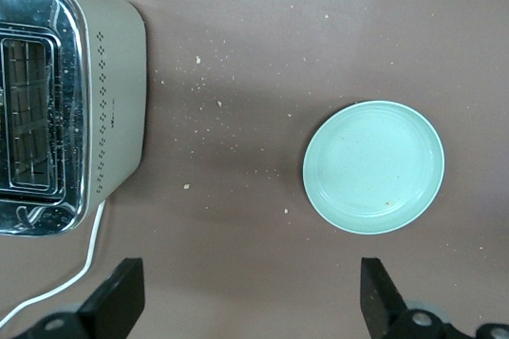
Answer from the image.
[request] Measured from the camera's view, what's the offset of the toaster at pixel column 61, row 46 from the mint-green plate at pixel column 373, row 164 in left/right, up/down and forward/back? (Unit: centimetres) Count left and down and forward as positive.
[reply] 32.4, -12.4, -21.5
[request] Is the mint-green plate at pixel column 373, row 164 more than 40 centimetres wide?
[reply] Nope
